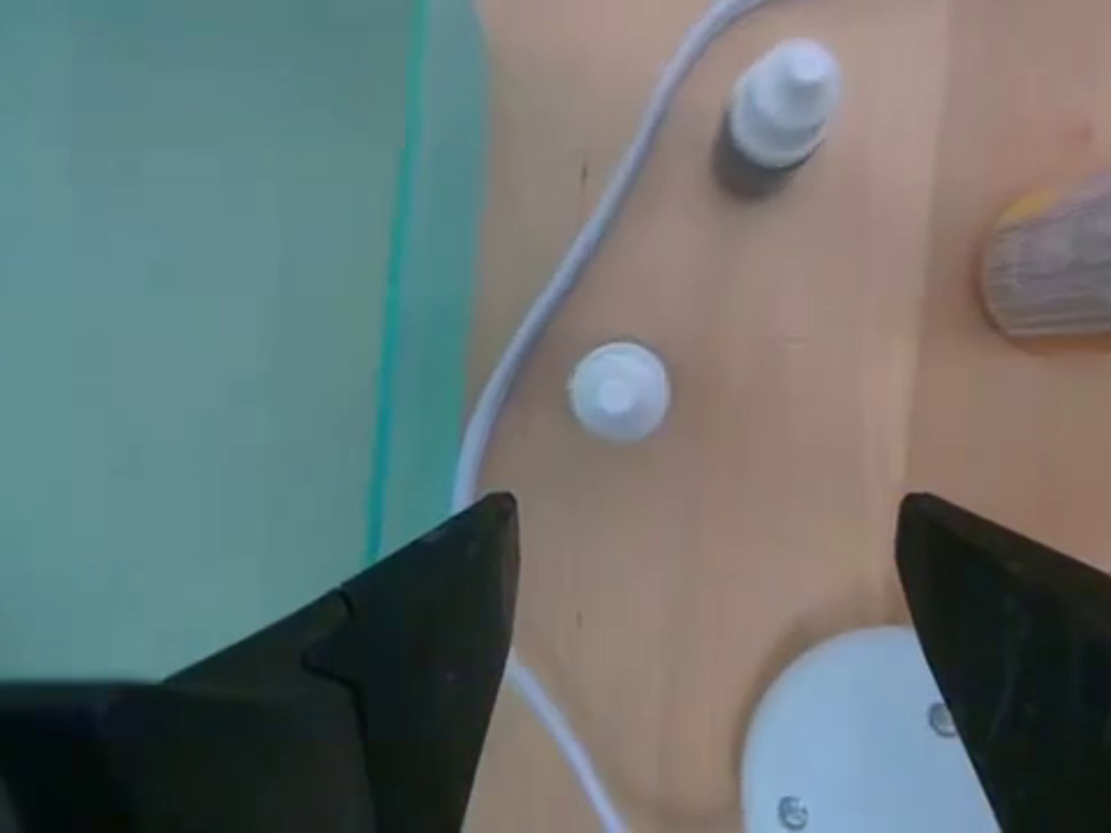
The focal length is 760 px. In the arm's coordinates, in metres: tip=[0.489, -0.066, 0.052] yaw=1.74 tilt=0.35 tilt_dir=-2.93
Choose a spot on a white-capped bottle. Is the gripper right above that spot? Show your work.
White-capped bottle: pixel (619, 387)
Going straight down, the gripper lands at: (679, 498)
Gap right in the image ≈ -0.012 m
Gap up in the image ≈ 0.023 m
Image right, in the arm's axes = (cos(yaw), sin(yaw)) = (cos(1.74), sin(1.74)) = (-0.168, 0.986)
Image up, in the arm's axes = (-sin(yaw), cos(yaw)) = (-0.986, -0.168)
Move = gap right * image right + gap up * image up = -0.012 * (-0.168, 0.986) + 0.023 * (-0.986, -0.168) = (-0.021, -0.016) m
Goal = tip + move = (0.489, -0.066) + (-0.021, -0.016) = (0.468, -0.082) m
Length of the move = sqrt((-0.021)^2 + (-0.016)^2) = 0.026 m
Lined up (within 0.02 m)? 0.026 >= 0.02, so no
